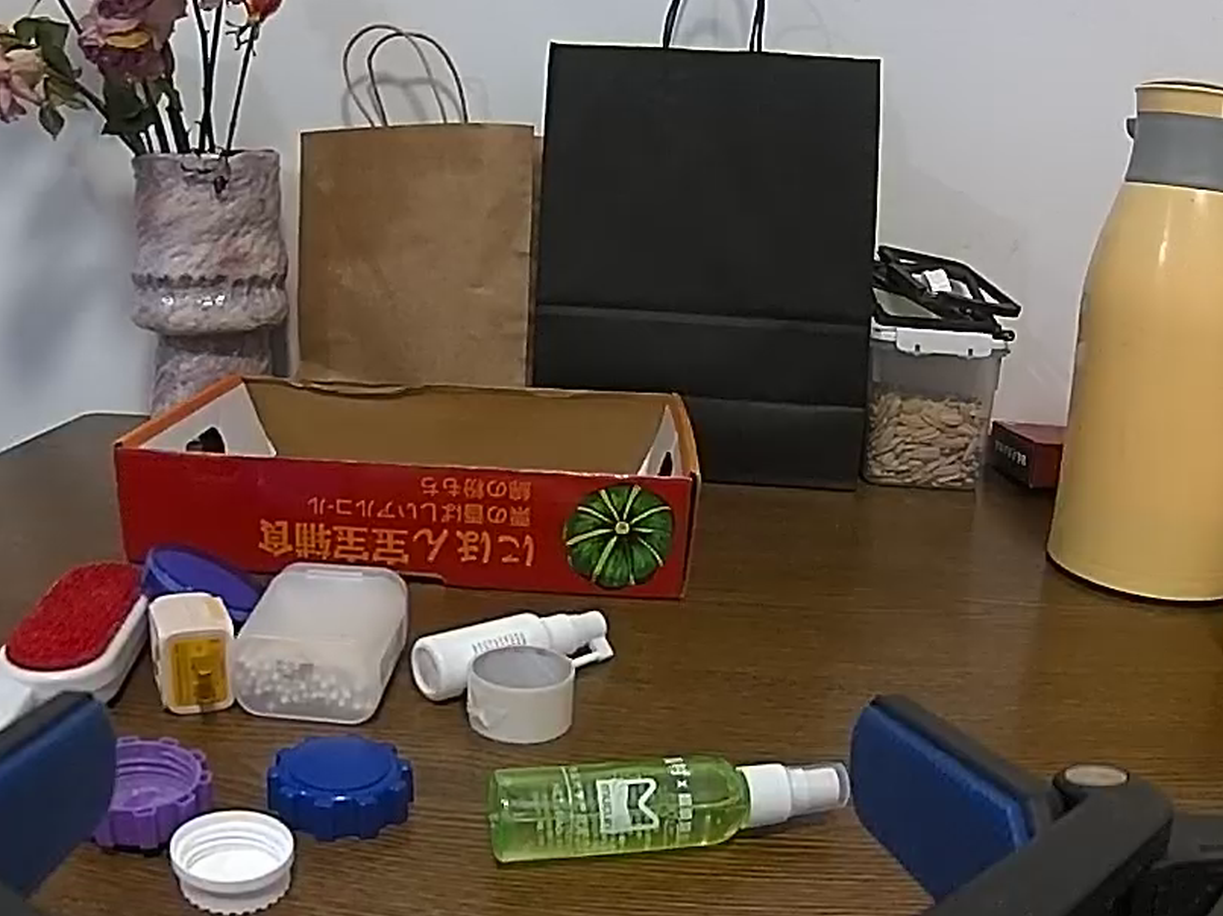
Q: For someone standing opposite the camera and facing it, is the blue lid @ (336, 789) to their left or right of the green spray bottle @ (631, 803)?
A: right
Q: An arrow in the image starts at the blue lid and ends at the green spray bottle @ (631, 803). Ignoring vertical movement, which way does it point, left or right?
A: right
